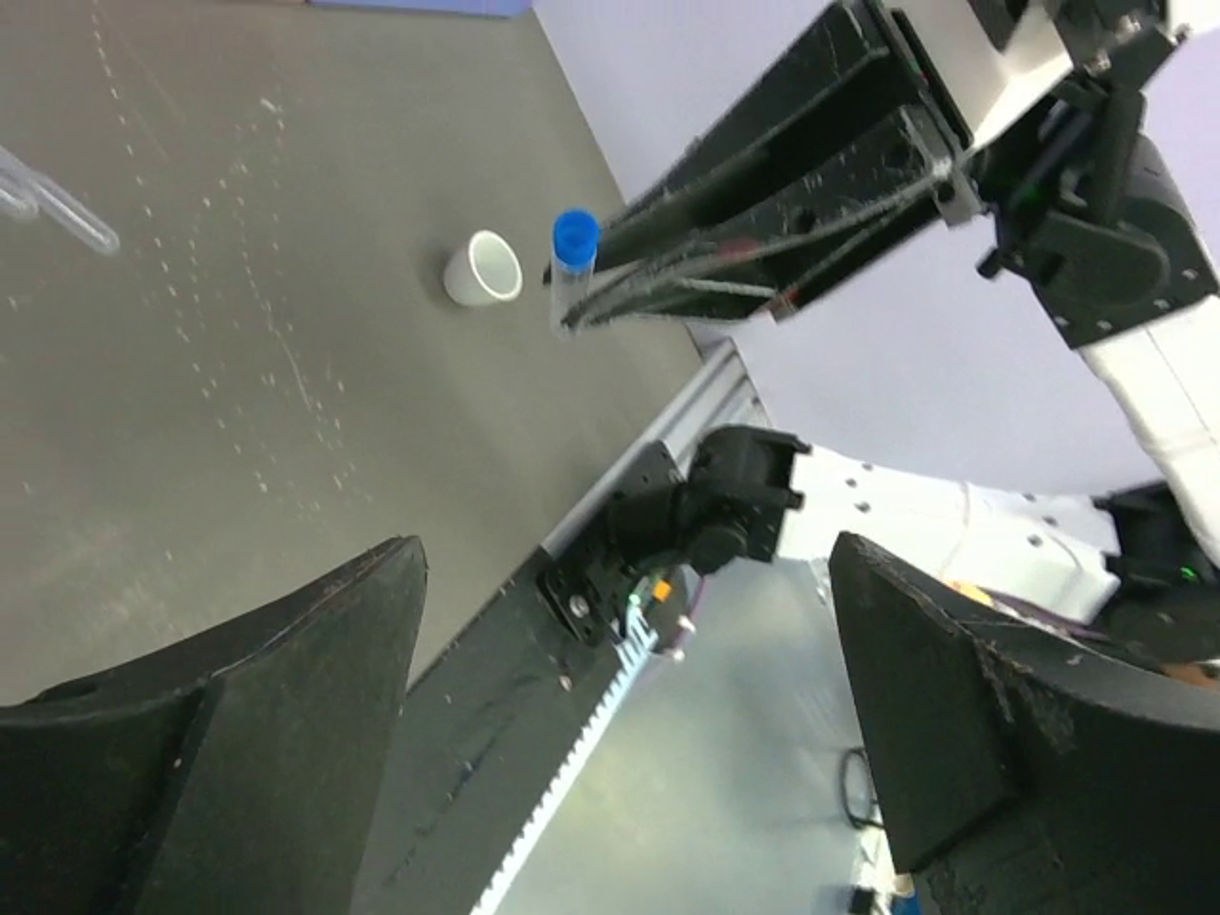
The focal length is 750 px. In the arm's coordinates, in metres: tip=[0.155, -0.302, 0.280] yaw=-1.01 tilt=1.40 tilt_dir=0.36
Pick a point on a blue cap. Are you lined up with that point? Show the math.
Blue cap: at (578, 233)
Going straight down, the gripper lands at: (134, 676)
Offset right in the image ≈ 0.003 m
Offset up in the image ≈ 0.097 m
Image right, in the arm's axes = (cos(yaw), sin(yaw)) = (cos(-1.01), sin(-1.01)) = (0.532, -0.847)
Image up, in the arm's axes = (-sin(yaw), cos(yaw)) = (0.847, 0.532)
Move = offset right · image right + offset up · image up = 0.003 · (0.532, -0.847) + 0.097 · (0.847, 0.532) = (0.084, 0.049) m
New position = tip + move = (0.155, -0.302) + (0.084, 0.049) = (0.239, -0.253) m
Length of the move = √(0.084² + 0.049²) = 0.097 m
Lined up (within 0.02 m)? 0.097 ≥ 0.02, so no
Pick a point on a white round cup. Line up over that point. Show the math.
White round cup: at (485, 277)
Going straight down, the gripper lands at: (134, 676)
Offset right in the image ≈ 0.130 m
Offset up in the image ≈ 0.268 m
Image right, in the arm's axes = (cos(yaw), sin(yaw)) = (cos(-1.01), sin(-1.01)) = (0.532, -0.847)
Image up, in the arm's axes = (-sin(yaw), cos(yaw)) = (0.847, 0.532)
Move = offset right · image right + offset up · image up = 0.130 · (0.532, -0.847) + 0.268 · (0.847, 0.532) = (0.296, 0.032) m
New position = tip + move = (0.155, -0.302) + (0.296, 0.032) = (0.451, -0.270) m
Length of the move = √(0.296² + 0.032²) = 0.298 m
Lined up before moving (within 0.02 m)? 0.298 ≥ 0.02, so no
